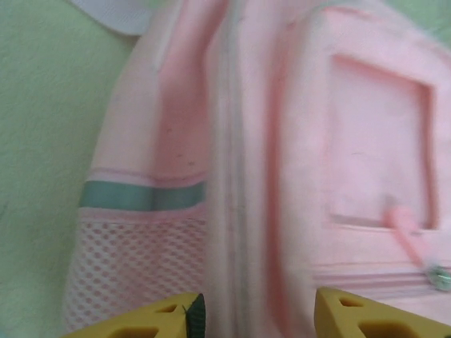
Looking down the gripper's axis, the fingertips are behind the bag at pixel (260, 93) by 4.8 centimeters.
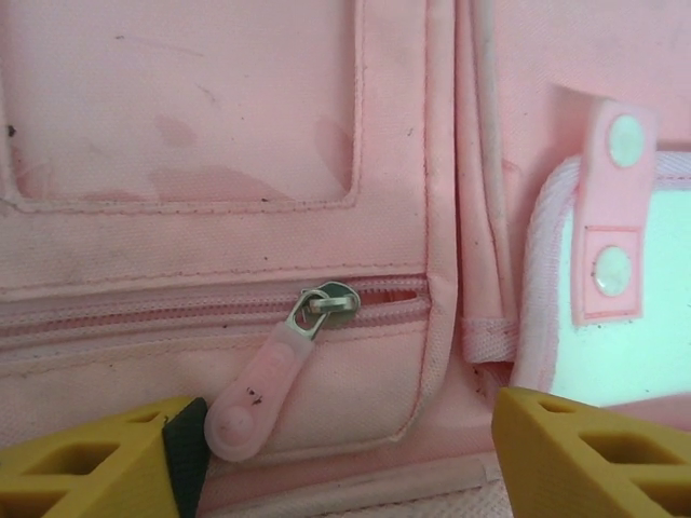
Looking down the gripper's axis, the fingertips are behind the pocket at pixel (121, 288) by 0.7 centimeters.
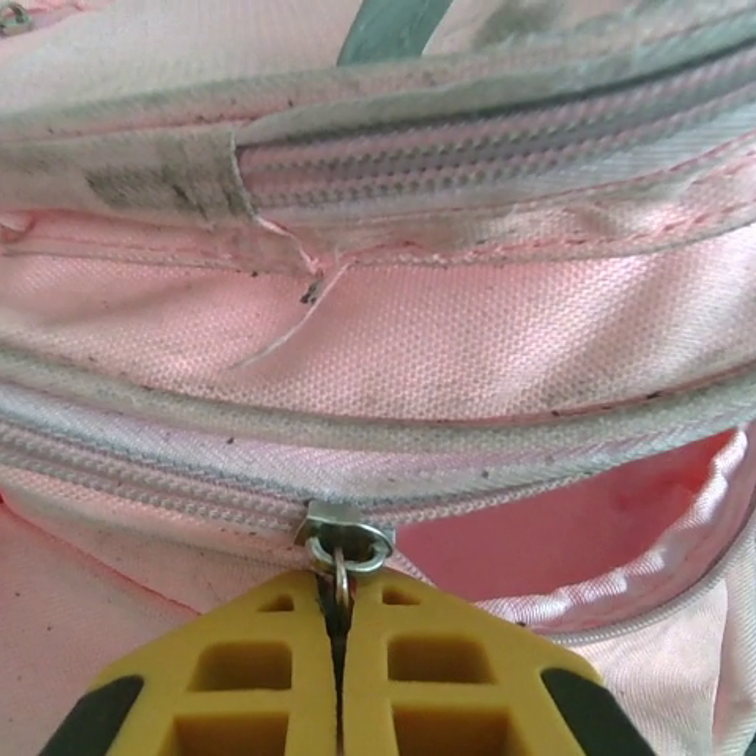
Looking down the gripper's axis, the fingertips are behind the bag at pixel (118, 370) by 1.7 centimeters.
